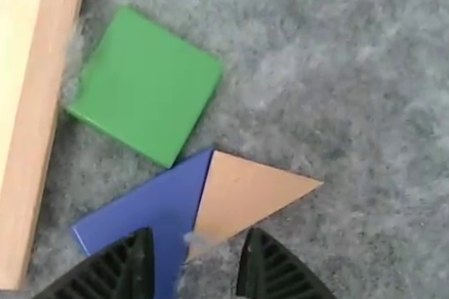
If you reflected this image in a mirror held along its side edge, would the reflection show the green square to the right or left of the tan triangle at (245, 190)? Right
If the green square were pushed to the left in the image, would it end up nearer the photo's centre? No
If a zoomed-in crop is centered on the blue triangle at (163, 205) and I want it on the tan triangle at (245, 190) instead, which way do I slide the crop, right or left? Right
